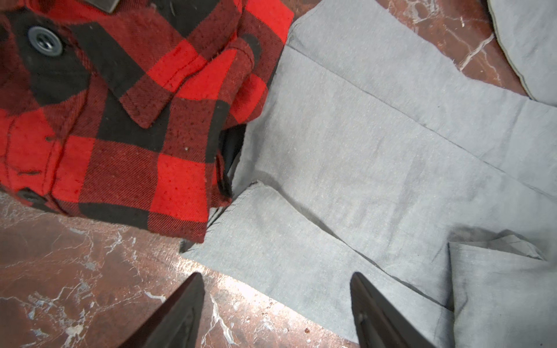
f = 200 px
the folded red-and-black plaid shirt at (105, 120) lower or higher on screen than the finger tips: higher
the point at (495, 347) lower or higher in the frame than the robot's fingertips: lower
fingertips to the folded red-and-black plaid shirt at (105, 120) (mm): 134
